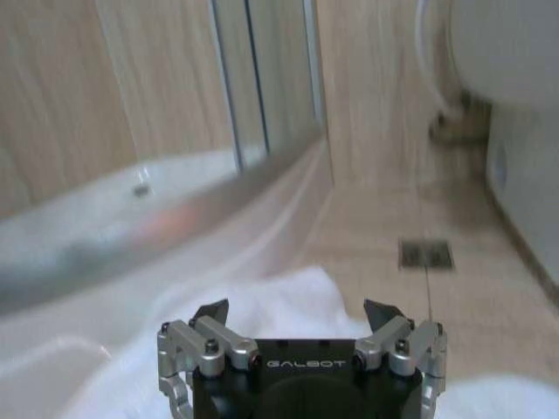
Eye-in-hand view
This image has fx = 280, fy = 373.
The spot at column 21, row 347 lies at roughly 0.426 m from the camera.
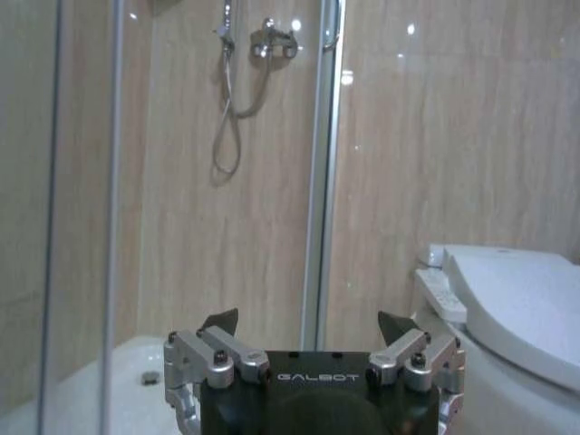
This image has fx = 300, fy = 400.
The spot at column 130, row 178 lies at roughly 1.292 m from the camera.
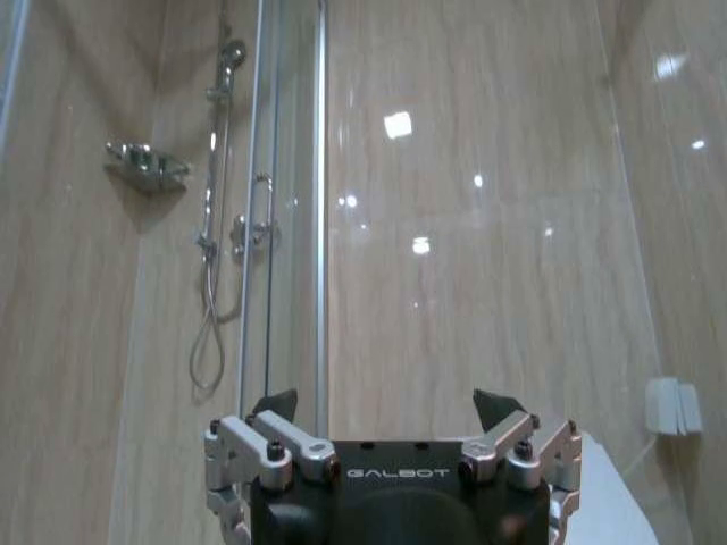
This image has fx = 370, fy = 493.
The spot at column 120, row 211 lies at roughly 1.582 m from the camera.
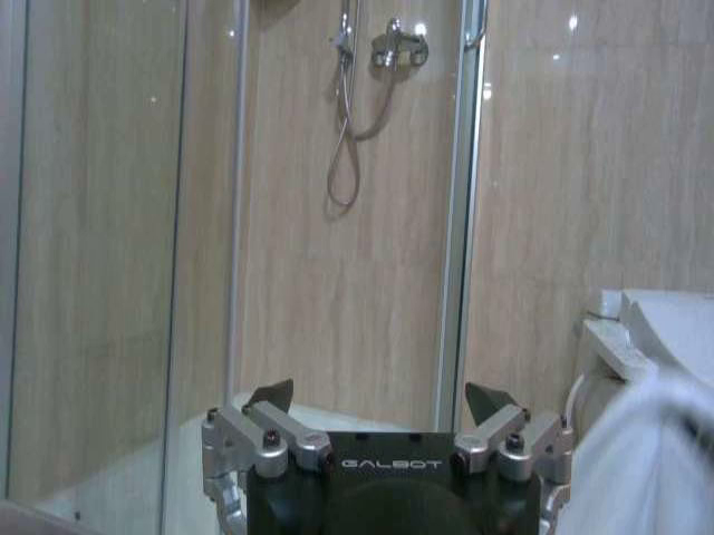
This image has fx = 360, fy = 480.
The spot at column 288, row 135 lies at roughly 1.468 m from the camera.
